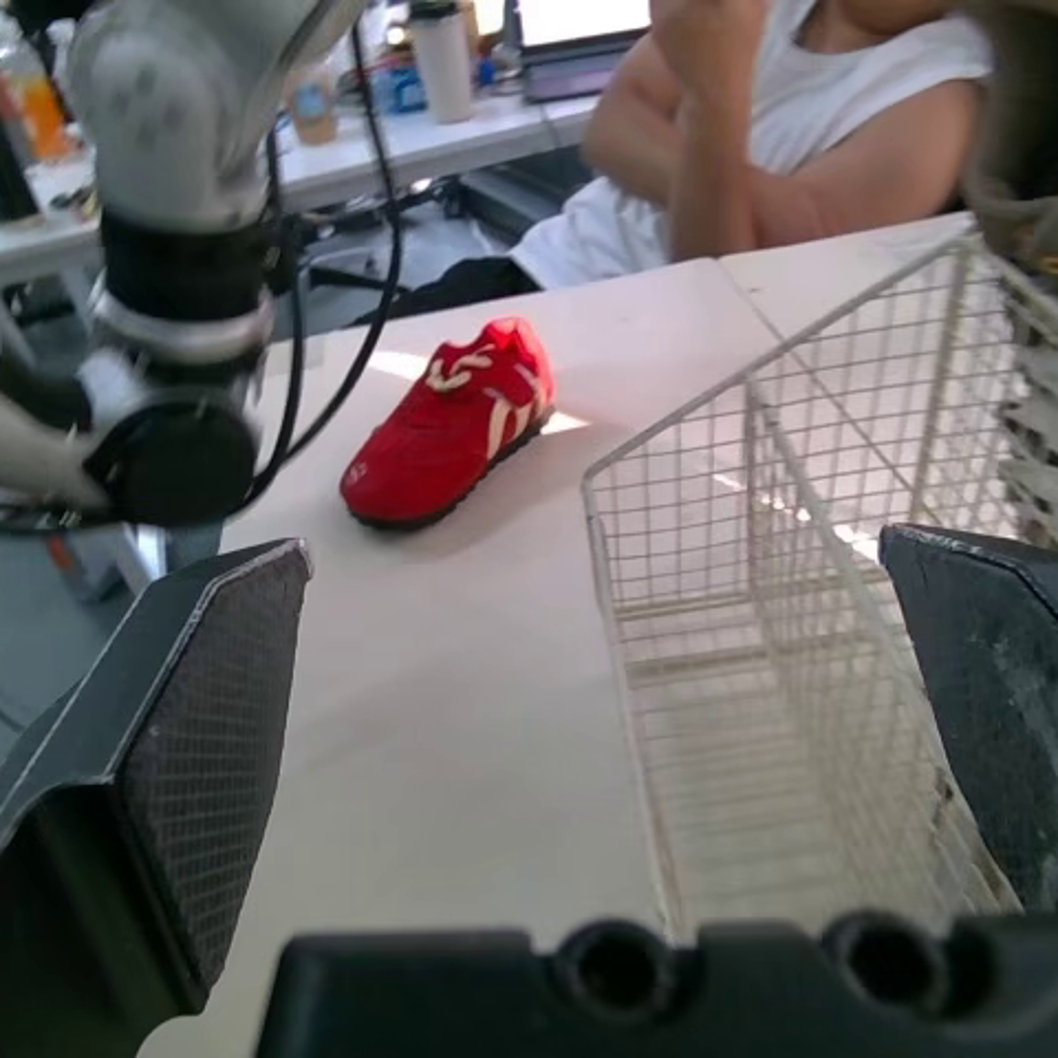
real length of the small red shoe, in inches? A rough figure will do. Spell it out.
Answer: six inches
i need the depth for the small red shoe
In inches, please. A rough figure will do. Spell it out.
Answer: twenty inches
